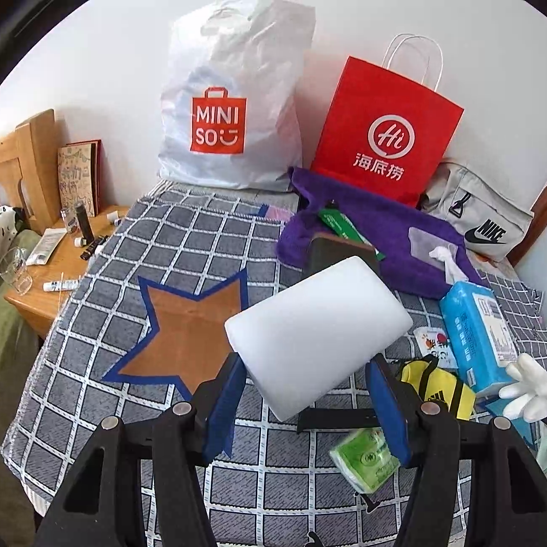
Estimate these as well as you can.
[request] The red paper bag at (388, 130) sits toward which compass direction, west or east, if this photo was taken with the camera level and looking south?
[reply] west
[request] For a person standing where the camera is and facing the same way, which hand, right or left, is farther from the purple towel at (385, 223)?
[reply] left
